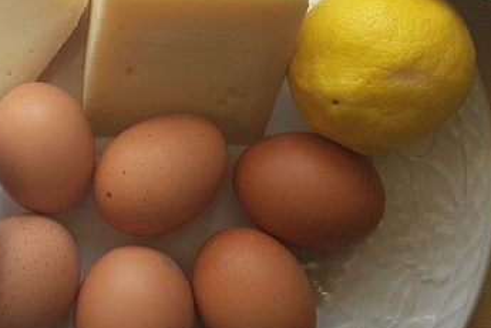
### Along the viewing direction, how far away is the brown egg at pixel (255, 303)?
around 42 centimetres

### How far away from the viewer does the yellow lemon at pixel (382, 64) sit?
around 42 centimetres

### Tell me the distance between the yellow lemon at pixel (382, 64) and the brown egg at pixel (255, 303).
around 9 centimetres

